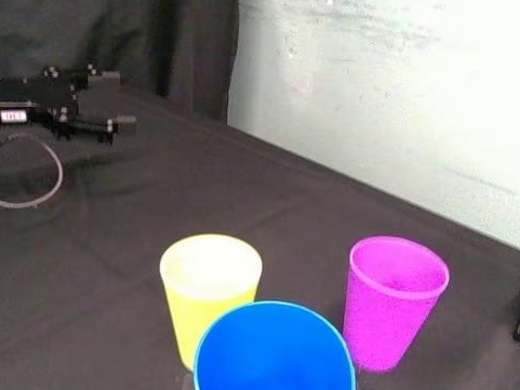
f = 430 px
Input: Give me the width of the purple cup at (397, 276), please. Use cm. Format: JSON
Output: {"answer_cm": 5.3}
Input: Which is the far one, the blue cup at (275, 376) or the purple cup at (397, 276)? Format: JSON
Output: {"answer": "purple cup"}
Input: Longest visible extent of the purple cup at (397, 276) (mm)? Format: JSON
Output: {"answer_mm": 94}
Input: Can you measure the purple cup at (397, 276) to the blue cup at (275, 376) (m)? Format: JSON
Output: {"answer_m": 0.163}
